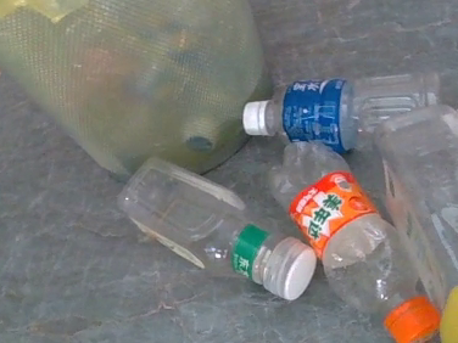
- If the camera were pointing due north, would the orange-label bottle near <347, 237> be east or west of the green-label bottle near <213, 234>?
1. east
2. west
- 1
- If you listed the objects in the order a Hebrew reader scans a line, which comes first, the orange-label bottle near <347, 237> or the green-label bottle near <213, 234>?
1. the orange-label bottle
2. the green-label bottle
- 1
